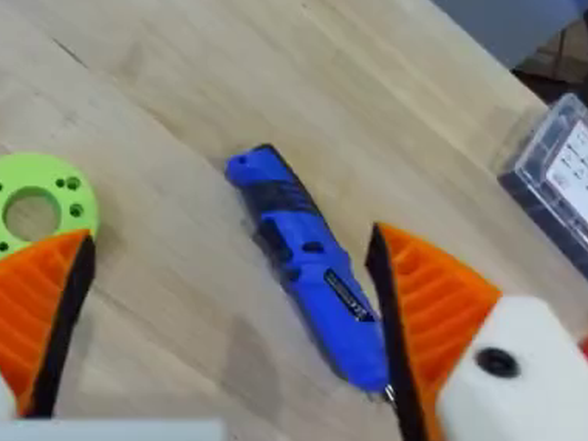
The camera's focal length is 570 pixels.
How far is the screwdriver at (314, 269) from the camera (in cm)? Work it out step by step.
Actual size ≈ 20.3 cm
Opposite edges: (247, 151), (383, 389)
Size in the image = sqrt((383 - 247)^2 + (389 - 151)^2) = 274 px
Depth = focal length * actual size / size in the image = 570 * 20.3 / 274 = 42.2 cm
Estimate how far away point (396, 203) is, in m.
0.51
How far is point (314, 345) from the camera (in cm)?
44.4
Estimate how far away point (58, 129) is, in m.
0.42
